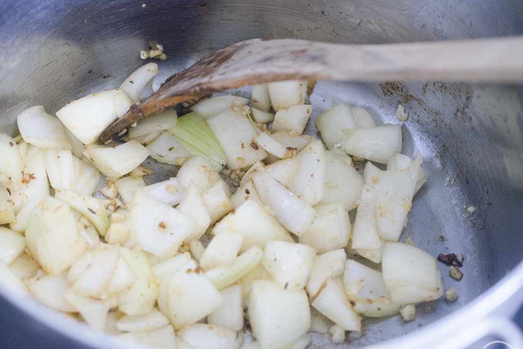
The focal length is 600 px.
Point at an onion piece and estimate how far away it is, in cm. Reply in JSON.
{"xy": [253, 225], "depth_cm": 21.8}
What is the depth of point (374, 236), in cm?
22.8
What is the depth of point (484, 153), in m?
0.241
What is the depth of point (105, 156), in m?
0.245
